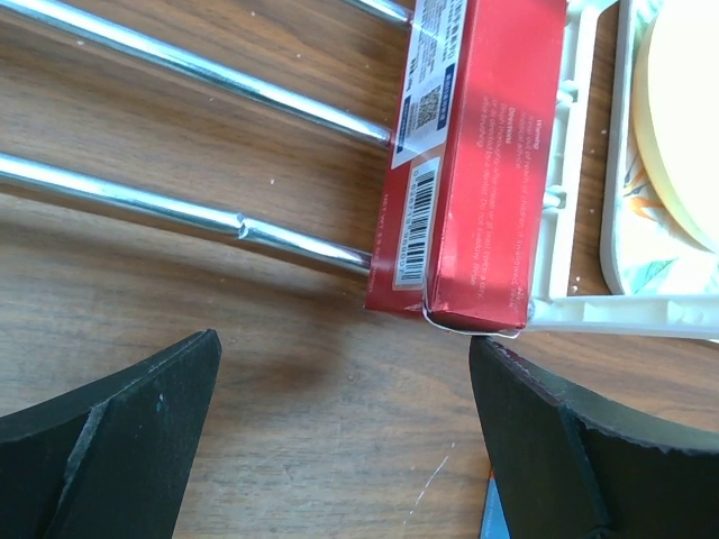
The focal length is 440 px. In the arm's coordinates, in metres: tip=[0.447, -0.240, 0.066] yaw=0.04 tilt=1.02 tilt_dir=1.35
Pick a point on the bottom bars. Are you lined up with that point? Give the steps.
Bottom bars: at (170, 207)
Going straight down, the gripper lands at: (304, 341)
Offset right in the image ≈ -0.056 m
Offset up in the image ≈ 0.050 m
Image right, in the arm's axes = (cos(yaw), sin(yaw)) = (cos(0.04), sin(0.04)) = (0.999, 0.040)
Image up, in the arm's axes = (-sin(yaw), cos(yaw)) = (-0.040, 0.999)
Move = offset right × image right + offset up × image up = -0.056 × (0.999, 0.040) + 0.050 × (-0.040, 0.999) = (-0.058, 0.048) m
New position = tip + move = (0.447, -0.240) + (-0.058, 0.048) = (0.389, -0.192) m
Distance to move = √((-0.058)² + 0.048²) = 0.075 m
Lined up (within 0.02 m)? 0.075 ≥ 0.02, so no
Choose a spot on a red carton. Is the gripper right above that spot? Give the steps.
Red carton: at (494, 168)
Going straight down, the gripper lands at: (304, 341)
Offset right in the image ≈ 0.041 m
Offset up in the image ≈ 0.057 m
Image right, in the arm's axes = (cos(yaw), sin(yaw)) = (cos(0.04), sin(0.04)) = (0.999, 0.040)
Image up, in the arm's axes = (-sin(yaw), cos(yaw)) = (-0.040, 0.999)
Move = offset right × image right + offset up × image up = 0.041 × (0.999, 0.040) + 0.057 × (-0.040, 0.999) = (0.039, 0.059) m
New position = tip + move = (0.447, -0.240) + (0.039, 0.059) = (0.486, -0.181) m
Distance to move = √(0.039² + 0.059²) = 0.071 m
Lined up (within 0.02 m)? 0.071 ≥ 0.02, so no
